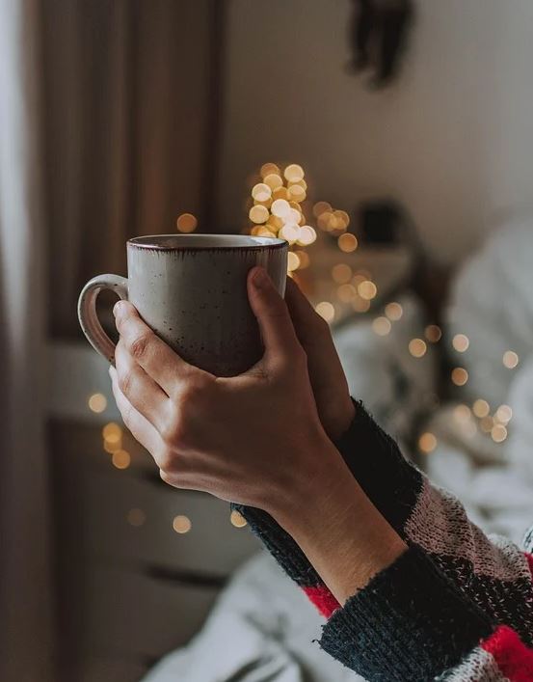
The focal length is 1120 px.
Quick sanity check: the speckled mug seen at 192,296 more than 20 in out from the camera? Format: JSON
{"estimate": true}
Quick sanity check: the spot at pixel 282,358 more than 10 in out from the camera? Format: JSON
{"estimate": true}
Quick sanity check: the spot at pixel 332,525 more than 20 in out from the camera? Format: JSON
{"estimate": true}
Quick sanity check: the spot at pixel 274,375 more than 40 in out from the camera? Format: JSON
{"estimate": false}
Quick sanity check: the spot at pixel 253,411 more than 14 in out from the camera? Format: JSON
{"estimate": true}
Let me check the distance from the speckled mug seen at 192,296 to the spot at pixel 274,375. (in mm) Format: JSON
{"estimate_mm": 63}
